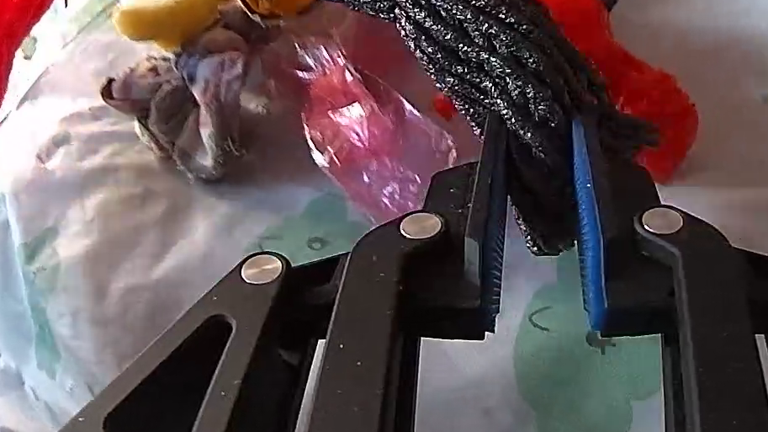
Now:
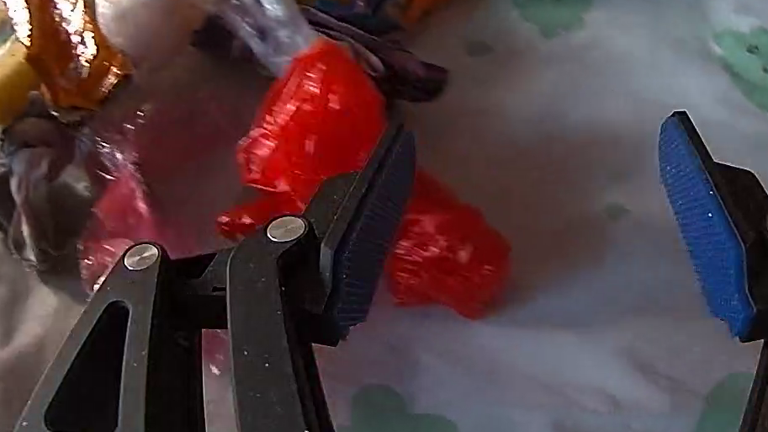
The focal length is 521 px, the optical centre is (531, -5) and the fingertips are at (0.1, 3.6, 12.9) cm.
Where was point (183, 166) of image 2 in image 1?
[387, 68]
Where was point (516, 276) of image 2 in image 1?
[698, 148]
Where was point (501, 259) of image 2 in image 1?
[695, 118]
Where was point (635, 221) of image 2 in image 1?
out of view
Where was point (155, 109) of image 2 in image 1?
[352, 19]
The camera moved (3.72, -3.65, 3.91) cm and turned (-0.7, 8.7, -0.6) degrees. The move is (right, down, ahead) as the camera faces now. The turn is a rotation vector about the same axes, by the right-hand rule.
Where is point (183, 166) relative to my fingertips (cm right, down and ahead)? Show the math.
Same point in image 1: (387, 68)
Lens distortion: too large to triangulate
Estimated depth ≈ 16.5 cm
Right of the camera ≈ -13.8 cm
Down from the camera ≈ 6.8 cm
From the fingertips = (right, down, depth) − fingertips = (-13.8, 6.8, 16.5) − (0.1, 3.6, 12.9) = (-13.9, 3.2, 3.6) cm
Between the fingers? no
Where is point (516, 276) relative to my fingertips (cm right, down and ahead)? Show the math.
Same point in image 1: (698, 148)
Lens distortion: too large to triangulate
Estimated depth ≈ 15.2 cm
Right of the camera ≈ -0.5 cm
Down from the camera ≈ 9.2 cm
From the fingertips = (right, down, depth) − fingertips = (-0.5, 9.2, 15.2) − (0.1, 3.6, 12.9) = (-0.6, 5.6, 2.3) cm
Between the fingers? no
